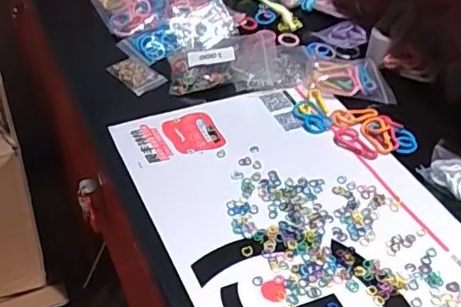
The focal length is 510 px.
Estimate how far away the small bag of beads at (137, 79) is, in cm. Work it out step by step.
Edges: (106, 68), (167, 82)
Actual size ≈ 7.0 cm
Apparent size = √((167 - 106)² + (82 - 68)²) = 63 px
Distance = focal length · actual size / apparent size = 510 · 7.0 / 63 = 56.7 cm
